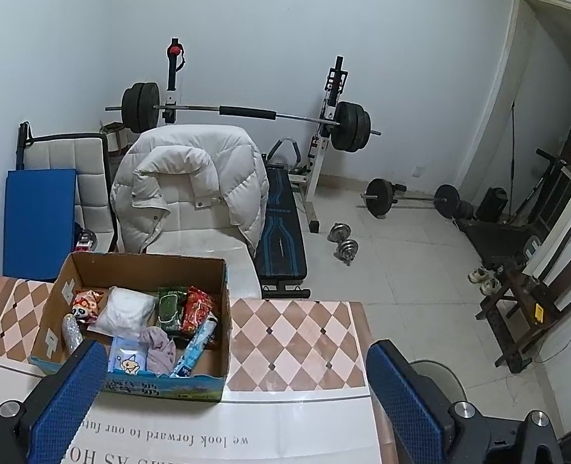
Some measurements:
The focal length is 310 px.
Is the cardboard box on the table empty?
No, it holds several items.
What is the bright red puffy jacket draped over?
The jacket is white; it's over a chair.
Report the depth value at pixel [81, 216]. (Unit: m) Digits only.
1.03
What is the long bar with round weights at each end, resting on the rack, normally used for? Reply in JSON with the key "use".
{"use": "lifting weights for strength training"}
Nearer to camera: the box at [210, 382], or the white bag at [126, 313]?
box
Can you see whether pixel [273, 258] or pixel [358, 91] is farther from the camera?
pixel [358, 91]
